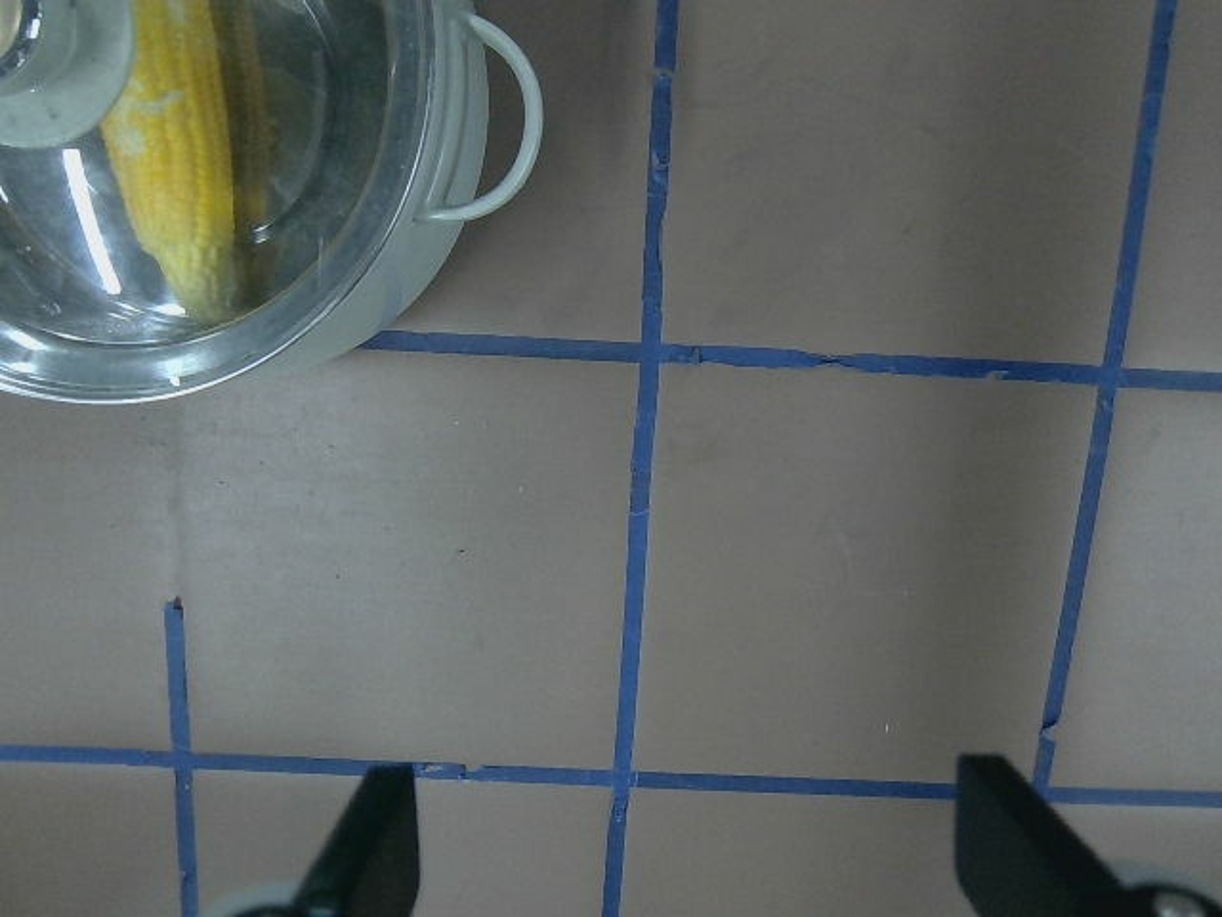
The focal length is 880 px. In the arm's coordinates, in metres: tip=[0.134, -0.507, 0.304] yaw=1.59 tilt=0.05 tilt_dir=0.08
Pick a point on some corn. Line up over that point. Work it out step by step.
Corn: at (167, 125)
Spot straight below the gripper: (637, 484)
Offset right in the image ≈ -0.181 m
Offset up in the image ≈ 0.162 m
Image right, in the arm's axes = (cos(yaw), sin(yaw)) = (cos(1.59), sin(1.59)) = (-0.019, 1.000)
Image up, in the arm's axes = (-sin(yaw), cos(yaw)) = (-1.000, -0.019)
Move = offset right × image right + offset up × image up = -0.181 × (-0.019, 1.000) + 0.162 × (-1.000, -0.019) = (-0.159, -0.184) m
Target = tip + move = (0.134, -0.507) + (-0.159, -0.184) = (-0.025, -0.691) m
Distance to move = √((-0.159)² + (-0.184)²) = 0.243 m
Lined up before the move (within 0.02 m)? 0.243 ≥ 0.02, so no
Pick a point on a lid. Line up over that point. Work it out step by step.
Lid: at (210, 157)
Spot straight below the gripper: (637, 484)
Offset right in the image ≈ -0.171 m
Offset up in the image ≈ 0.152 m
Image right, in the arm's axes = (cos(yaw), sin(yaw)) = (cos(1.59), sin(1.59)) = (-0.019, 1.000)
Image up, in the arm's axes = (-sin(yaw), cos(yaw)) = (-1.000, -0.019)
Move = offset right × image right + offset up × image up = -0.171 × (-0.019, 1.000) + 0.152 × (-1.000, -0.019) = (-0.149, -0.174) m
Target = tip + move = (0.134, -0.507) + (-0.149, -0.174) = (-0.015, -0.681) m
Distance to move = √((-0.149)² + (-0.174)²) = 0.229 m
Lined up before the move (within 0.02 m)? 0.229 ≥ 0.02, so no
